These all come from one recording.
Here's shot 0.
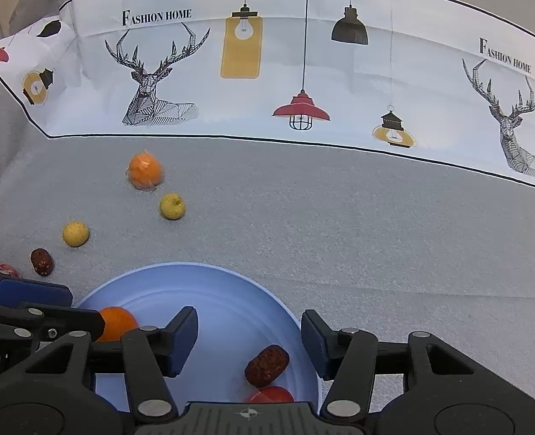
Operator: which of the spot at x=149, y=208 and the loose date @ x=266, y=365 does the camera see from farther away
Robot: the spot at x=149, y=208
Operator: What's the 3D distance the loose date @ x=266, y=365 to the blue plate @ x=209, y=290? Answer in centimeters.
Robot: 7.4 centimeters
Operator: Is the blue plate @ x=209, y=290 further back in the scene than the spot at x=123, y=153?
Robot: no
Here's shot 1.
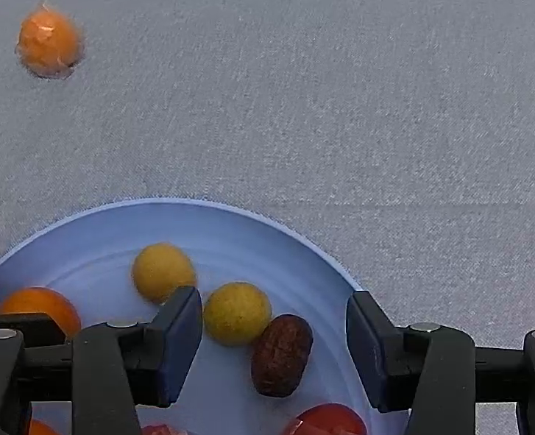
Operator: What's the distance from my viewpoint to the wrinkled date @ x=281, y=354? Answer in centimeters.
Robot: 19.5 centimeters
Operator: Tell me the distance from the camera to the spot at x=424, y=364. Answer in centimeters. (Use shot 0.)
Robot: 6.9 centimeters
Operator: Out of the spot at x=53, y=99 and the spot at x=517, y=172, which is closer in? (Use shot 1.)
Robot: the spot at x=517, y=172
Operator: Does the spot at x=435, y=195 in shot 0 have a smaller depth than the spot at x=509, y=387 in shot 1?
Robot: no
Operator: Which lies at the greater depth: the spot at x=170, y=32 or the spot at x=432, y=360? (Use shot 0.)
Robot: the spot at x=170, y=32
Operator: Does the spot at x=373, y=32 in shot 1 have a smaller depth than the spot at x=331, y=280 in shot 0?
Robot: no
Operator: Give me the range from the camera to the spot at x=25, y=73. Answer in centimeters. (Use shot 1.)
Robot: 31.5 centimeters
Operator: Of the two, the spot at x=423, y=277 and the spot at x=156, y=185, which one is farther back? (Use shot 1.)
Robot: the spot at x=156, y=185
